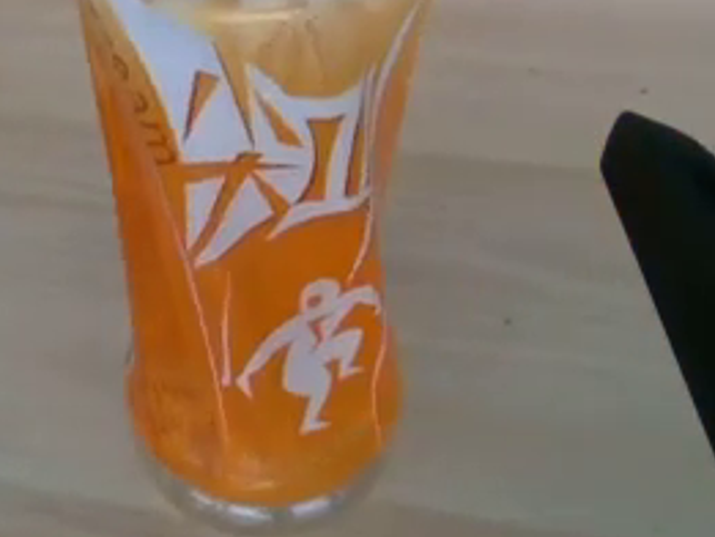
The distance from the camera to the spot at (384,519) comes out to twenty-four centimetres.
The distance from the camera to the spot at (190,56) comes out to twelve centimetres.
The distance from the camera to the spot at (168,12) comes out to twelve centimetres.
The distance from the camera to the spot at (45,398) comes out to twenty-five centimetres.
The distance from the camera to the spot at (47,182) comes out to thirty-two centimetres.
